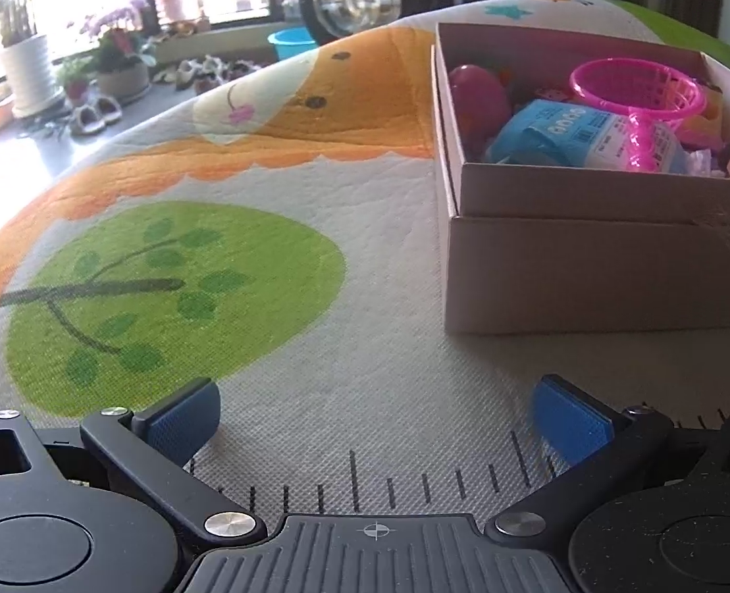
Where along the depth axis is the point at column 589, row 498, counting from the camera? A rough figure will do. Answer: 67 millimetres
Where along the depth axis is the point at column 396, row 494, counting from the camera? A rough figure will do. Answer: 130 millimetres
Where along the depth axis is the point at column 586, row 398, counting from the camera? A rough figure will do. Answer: 108 millimetres
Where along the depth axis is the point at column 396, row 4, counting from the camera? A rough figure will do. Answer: 1378 millimetres
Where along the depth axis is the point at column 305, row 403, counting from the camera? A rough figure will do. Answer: 155 millimetres
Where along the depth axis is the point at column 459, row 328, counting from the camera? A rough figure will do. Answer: 163 millimetres
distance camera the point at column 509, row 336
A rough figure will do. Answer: 167 millimetres
